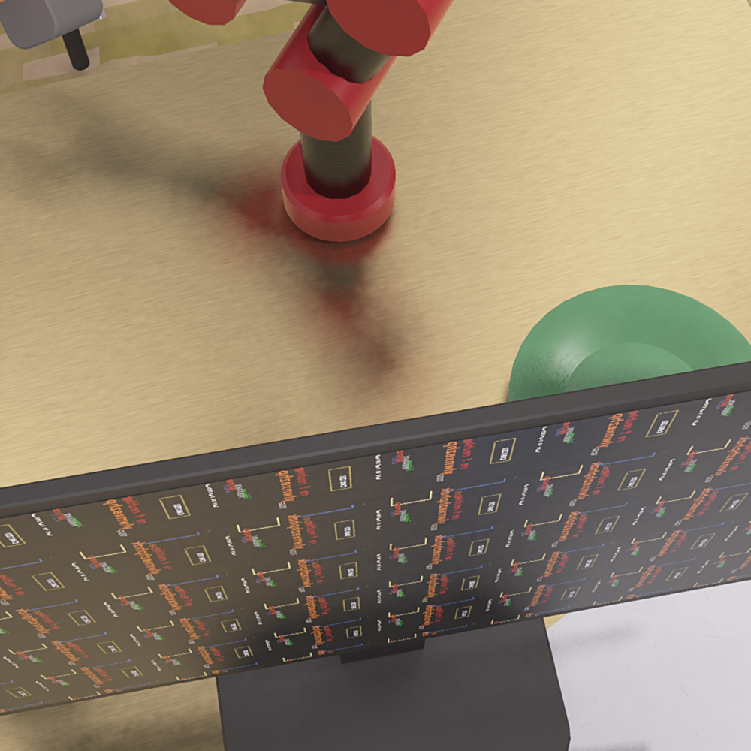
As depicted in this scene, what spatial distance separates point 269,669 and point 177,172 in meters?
0.405

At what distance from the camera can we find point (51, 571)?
0.495 m

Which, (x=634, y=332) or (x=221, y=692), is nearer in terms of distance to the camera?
(x=221, y=692)

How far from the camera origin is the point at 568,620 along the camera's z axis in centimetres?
82.2

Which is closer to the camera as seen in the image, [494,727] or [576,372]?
[494,727]

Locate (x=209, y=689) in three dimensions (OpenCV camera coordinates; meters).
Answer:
(-0.109, 0.206, 0.804)

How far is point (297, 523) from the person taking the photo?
49.5cm

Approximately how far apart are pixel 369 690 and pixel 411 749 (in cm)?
4.6

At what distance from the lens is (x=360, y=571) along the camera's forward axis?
576 mm

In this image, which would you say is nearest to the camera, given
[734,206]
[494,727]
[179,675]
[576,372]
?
[179,675]

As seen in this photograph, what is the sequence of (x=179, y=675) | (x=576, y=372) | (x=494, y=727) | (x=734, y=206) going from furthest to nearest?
(x=734, y=206) → (x=576, y=372) → (x=494, y=727) → (x=179, y=675)

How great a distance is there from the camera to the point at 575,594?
697 mm

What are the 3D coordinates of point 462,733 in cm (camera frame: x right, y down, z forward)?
(5.5, 22.9, 78.1)

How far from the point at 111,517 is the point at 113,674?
0.825 feet

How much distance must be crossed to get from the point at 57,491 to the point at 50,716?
16.73 inches

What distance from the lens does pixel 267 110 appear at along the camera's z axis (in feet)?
3.281

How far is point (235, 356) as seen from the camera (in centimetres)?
90.6

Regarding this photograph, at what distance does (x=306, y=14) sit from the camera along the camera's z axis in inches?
32.20

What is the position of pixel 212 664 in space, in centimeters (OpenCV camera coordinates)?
(-9.2, 16.3, 69.2)

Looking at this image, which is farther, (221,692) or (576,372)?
(576,372)

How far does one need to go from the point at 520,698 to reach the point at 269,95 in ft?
1.411

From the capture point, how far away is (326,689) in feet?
2.604

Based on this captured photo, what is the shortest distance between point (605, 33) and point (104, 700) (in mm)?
665
